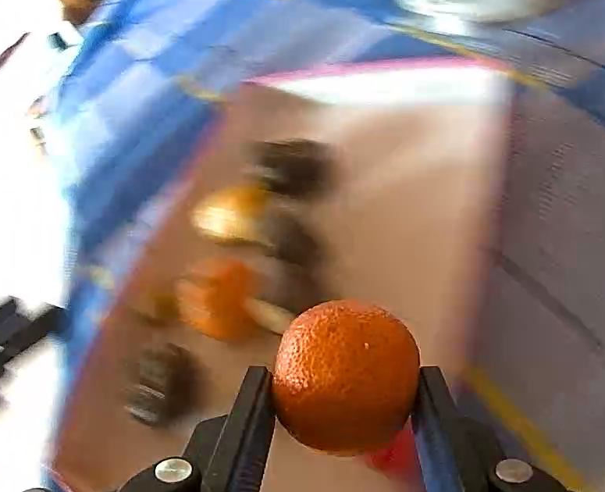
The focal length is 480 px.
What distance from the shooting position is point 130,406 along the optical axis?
0.226 metres

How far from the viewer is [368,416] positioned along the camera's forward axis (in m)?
0.102

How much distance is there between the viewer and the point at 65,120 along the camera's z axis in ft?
1.945

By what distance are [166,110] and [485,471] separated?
1.396ft

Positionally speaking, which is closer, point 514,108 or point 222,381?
point 222,381

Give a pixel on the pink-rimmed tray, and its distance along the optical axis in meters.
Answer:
[415,72], 0.280 meters

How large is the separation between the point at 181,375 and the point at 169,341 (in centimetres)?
4.5

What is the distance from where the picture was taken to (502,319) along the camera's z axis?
196 millimetres

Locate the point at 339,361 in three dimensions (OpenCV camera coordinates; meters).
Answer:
(0.008, 0.026, 0.104)

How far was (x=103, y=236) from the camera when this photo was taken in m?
0.356

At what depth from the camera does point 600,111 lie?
23.1 centimetres

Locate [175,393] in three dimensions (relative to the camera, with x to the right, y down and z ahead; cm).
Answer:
(-6.2, 7.1, 21.9)

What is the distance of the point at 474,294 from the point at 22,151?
2508 millimetres

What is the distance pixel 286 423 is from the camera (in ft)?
0.360

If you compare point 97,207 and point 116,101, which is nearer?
point 97,207

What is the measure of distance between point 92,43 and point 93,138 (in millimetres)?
364

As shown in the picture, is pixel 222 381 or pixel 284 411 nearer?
pixel 284 411

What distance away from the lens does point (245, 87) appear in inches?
13.50
